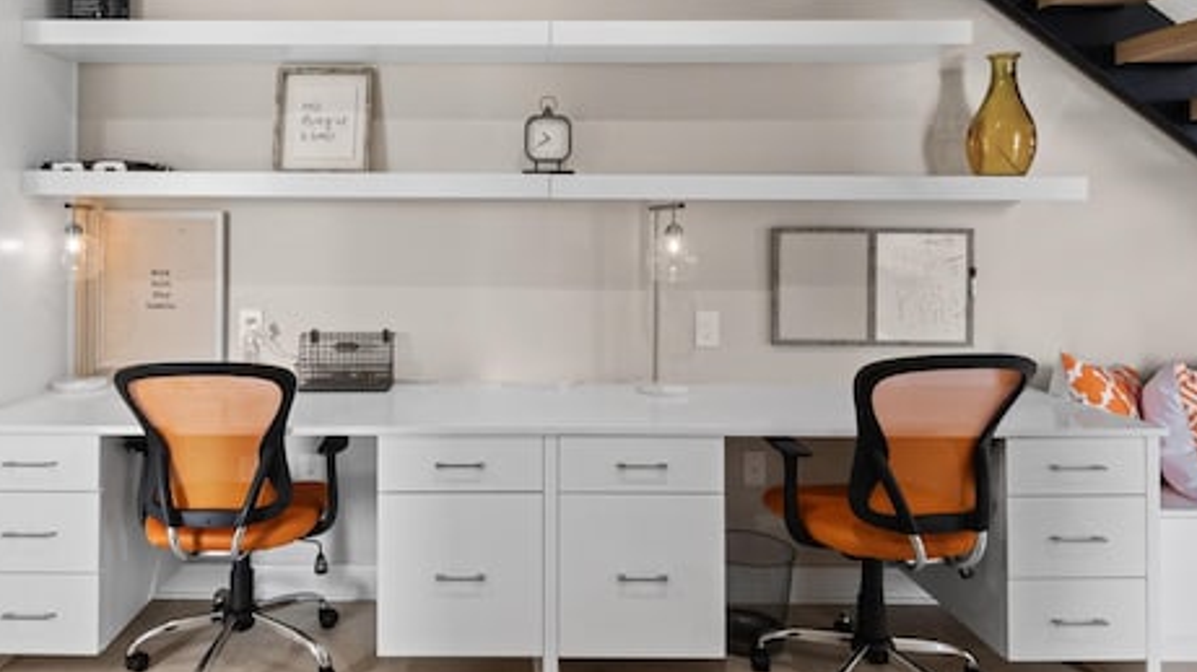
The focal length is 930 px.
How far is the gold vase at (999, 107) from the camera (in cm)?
290.5
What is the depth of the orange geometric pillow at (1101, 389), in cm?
290.6
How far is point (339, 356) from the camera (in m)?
3.066
